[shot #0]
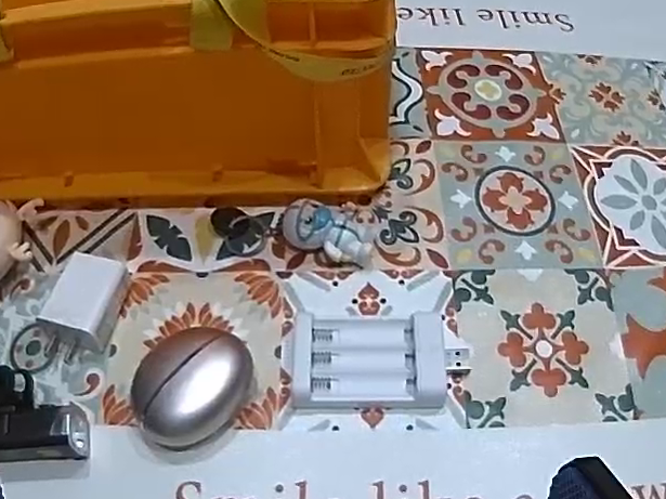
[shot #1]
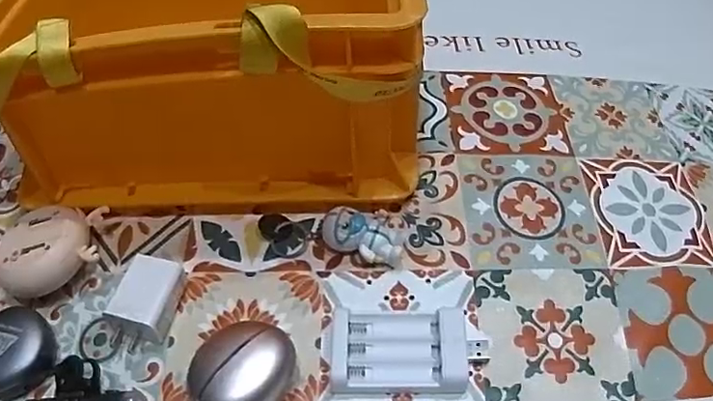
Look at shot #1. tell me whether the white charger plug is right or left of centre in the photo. left
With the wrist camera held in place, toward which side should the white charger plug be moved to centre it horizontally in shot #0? right
